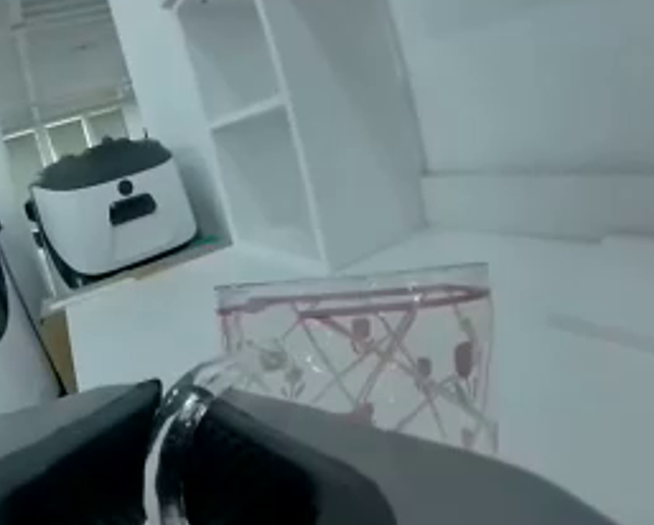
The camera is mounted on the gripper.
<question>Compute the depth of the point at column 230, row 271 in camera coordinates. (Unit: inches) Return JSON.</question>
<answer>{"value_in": 25.5}</answer>
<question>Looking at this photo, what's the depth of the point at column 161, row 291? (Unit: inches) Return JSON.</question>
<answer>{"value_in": 23.8}</answer>
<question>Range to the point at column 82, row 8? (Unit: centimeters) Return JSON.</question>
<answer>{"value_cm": 231.0}</answer>
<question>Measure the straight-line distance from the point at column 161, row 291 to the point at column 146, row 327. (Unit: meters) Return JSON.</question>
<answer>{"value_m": 0.126}</answer>
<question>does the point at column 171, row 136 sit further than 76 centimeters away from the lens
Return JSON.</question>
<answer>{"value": true}</answer>
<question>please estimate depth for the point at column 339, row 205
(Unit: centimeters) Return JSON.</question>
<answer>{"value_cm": 55.4}</answer>
